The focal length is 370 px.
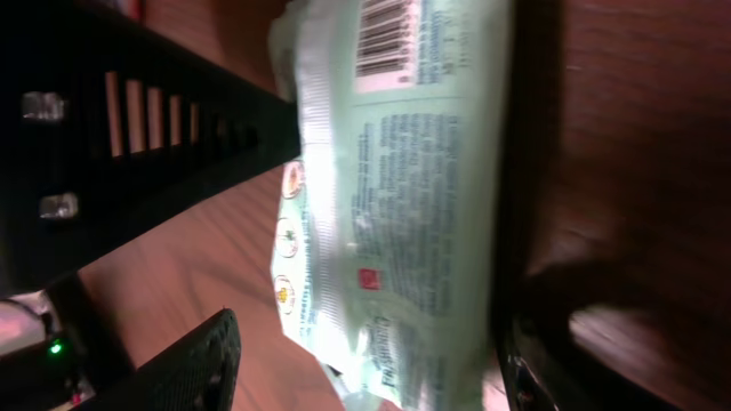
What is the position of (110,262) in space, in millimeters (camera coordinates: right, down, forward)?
(-217, 50, 316)

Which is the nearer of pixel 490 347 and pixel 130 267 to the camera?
pixel 490 347

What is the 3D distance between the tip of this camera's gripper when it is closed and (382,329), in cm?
1.1

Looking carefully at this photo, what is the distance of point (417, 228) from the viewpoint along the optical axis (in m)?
0.078

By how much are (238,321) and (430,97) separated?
0.157 metres

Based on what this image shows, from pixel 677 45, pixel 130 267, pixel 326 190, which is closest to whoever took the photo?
pixel 677 45

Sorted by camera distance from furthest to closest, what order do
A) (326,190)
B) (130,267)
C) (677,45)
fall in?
1. (130,267)
2. (326,190)
3. (677,45)

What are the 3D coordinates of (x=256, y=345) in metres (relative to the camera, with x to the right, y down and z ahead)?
(-0.051, 0.068, 0.177)

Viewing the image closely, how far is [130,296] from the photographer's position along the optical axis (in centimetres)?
29.3

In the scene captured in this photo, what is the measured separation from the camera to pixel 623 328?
7.8 cm

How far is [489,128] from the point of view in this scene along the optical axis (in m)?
0.073

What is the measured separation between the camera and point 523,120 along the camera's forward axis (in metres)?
0.085

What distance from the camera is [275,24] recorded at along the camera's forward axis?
13.1cm

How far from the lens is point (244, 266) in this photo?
0.173 metres

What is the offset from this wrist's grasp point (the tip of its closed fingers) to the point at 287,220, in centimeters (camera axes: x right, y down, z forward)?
(-2.5, -2.9, 2.9)

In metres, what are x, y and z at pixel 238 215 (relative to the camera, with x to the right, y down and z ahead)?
(-0.057, 0.005, 0.170)

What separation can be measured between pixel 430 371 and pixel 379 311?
0.017 m

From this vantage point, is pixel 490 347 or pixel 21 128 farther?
pixel 490 347

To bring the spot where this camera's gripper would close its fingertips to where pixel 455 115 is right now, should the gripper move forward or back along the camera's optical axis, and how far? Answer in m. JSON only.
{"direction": "back", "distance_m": 0.024}

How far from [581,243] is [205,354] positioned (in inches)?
3.30

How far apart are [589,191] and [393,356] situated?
5.7 cm

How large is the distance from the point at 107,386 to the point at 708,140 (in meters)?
0.410

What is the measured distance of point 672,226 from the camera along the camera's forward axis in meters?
0.070

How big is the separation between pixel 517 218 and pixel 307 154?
55mm

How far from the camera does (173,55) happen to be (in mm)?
83

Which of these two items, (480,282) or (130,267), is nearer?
(480,282)

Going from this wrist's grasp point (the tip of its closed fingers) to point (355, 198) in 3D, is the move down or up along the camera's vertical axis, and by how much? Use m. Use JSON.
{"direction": "up", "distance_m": 0.036}
